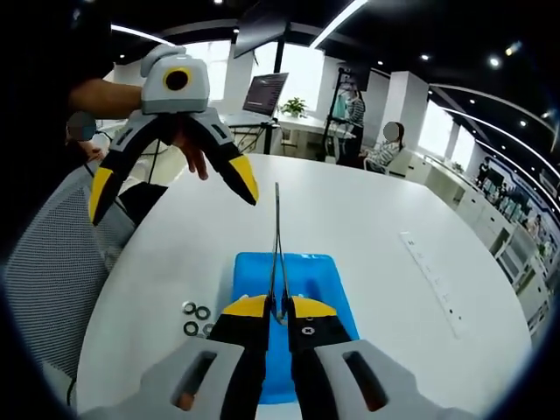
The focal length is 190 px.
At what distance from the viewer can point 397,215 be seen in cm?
47.1

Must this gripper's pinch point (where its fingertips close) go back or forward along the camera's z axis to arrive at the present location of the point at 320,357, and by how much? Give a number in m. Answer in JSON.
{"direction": "back", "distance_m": 0.076}

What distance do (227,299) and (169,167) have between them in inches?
103.37

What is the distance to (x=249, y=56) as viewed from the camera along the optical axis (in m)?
2.942

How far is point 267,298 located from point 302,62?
4.588 meters

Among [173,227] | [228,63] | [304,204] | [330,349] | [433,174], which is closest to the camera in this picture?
[330,349]

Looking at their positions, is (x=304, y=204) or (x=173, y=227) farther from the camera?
(x=304, y=204)

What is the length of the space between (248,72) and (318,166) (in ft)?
12.934

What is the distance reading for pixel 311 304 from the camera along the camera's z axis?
9.5 centimetres

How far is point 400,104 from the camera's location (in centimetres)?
281.1

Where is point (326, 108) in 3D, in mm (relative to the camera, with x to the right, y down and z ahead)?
(1041, -2416, 3675)

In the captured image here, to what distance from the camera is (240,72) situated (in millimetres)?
3142

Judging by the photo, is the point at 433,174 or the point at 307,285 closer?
the point at 307,285

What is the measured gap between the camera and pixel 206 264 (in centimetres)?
25.1

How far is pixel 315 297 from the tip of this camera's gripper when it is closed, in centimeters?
12.4

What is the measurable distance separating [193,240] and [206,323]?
14.9cm

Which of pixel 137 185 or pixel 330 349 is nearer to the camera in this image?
pixel 330 349

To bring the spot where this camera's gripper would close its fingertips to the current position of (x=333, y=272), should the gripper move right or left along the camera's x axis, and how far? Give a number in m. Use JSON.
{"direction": "right", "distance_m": 0.060}

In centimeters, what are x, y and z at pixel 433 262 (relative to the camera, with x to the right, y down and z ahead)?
(35.9, 11.5, 31.6)

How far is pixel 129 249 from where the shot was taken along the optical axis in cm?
23.1

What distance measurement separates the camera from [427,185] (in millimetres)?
2244

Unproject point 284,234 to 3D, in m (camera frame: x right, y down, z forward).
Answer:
(0.006, 0.037, 0.338)

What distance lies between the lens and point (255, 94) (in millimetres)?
812

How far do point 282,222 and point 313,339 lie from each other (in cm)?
30.4

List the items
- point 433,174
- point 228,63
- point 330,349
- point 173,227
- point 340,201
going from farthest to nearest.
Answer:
point 228,63 → point 433,174 → point 340,201 → point 173,227 → point 330,349

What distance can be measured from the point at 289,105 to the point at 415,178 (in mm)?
2527

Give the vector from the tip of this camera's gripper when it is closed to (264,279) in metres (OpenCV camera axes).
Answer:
(-0.027, 0.026, 0.112)
